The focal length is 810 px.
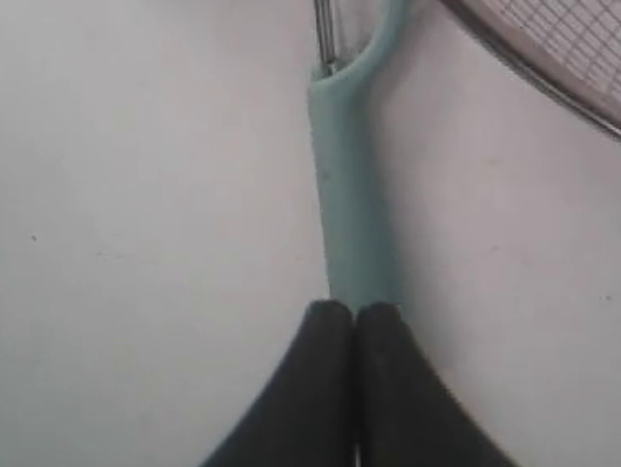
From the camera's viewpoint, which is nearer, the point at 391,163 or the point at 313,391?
the point at 313,391

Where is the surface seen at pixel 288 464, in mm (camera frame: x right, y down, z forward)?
(-2, 21, 79)

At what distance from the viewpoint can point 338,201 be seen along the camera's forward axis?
9.61 inches

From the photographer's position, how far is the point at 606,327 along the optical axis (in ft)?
0.83

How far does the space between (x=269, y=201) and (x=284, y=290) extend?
0.03 meters

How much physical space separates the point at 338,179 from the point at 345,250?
0.02 m

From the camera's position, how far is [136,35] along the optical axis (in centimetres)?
25.0

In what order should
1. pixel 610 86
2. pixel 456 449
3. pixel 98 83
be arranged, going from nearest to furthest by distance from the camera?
1. pixel 456 449
2. pixel 610 86
3. pixel 98 83

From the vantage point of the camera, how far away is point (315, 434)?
84 millimetres

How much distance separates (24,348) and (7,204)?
49 millimetres

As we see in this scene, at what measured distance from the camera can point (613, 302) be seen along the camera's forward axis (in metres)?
0.25

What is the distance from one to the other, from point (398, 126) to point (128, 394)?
0.416 ft

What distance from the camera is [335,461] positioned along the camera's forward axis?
81 millimetres

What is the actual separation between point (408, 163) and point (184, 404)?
0.11m

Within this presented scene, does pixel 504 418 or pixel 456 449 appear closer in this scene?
pixel 456 449

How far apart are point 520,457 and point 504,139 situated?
0.10 m

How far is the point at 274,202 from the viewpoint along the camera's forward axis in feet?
0.85

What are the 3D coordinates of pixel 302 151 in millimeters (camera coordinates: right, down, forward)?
(-3, -26, 253)

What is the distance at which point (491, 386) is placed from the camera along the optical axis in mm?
265

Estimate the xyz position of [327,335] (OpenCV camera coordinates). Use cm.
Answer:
(0.2, 1.3, 10.5)

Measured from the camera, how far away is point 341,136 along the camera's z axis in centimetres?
24.3

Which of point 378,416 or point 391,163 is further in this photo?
point 391,163

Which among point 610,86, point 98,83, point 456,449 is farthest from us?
point 98,83
